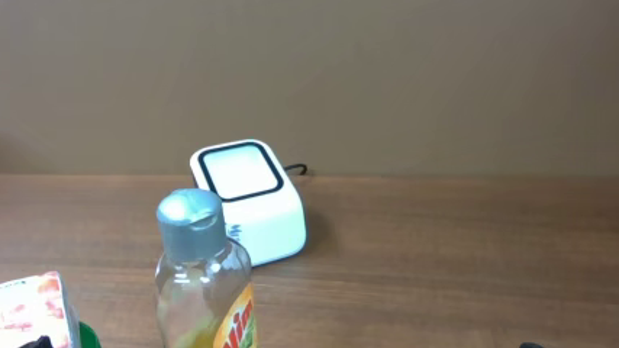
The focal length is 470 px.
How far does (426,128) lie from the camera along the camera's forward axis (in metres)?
0.594

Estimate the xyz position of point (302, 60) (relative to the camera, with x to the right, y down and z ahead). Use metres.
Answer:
(-0.010, -0.138, 0.578)

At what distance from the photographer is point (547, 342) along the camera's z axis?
1.139 feet

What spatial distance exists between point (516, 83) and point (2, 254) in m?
0.611

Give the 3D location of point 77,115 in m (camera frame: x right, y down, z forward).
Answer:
(-0.331, -0.084, 0.655)

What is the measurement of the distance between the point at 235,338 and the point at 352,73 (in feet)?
1.344

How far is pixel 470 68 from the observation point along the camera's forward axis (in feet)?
1.825

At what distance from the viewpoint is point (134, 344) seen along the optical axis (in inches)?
14.17

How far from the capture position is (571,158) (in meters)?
0.587

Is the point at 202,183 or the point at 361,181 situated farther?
the point at 361,181

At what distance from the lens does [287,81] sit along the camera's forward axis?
59.2 centimetres

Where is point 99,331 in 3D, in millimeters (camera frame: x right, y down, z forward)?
(-175, 131, 376)

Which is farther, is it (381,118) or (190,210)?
(381,118)

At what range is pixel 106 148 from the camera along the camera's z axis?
67.1 centimetres

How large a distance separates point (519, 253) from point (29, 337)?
41.1 centimetres

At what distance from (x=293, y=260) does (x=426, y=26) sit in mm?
302

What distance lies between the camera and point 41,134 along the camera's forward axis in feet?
2.218

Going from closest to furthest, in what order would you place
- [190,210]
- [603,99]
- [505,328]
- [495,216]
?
[190,210] < [505,328] < [495,216] < [603,99]

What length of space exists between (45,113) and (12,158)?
111 millimetres

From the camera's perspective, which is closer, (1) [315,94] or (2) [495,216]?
(2) [495,216]

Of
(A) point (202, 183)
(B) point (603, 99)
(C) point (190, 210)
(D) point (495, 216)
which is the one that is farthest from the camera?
(B) point (603, 99)

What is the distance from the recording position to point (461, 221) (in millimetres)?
514

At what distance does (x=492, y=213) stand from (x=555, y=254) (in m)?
0.087
